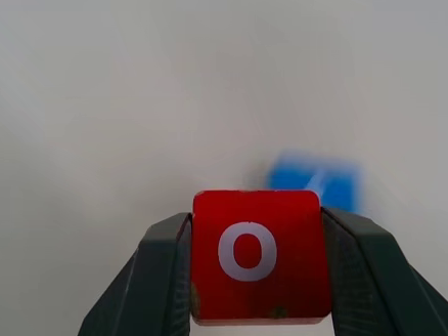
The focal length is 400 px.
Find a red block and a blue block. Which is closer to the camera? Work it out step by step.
Red block: at (258, 243), depth ≈ 9.6 cm
Blue block: at (333, 178), depth ≈ 15.9 cm
Depths: 9.6 < 15.9
Answer: red block
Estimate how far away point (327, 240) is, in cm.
9.3
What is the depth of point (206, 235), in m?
0.098
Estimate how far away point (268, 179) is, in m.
0.161
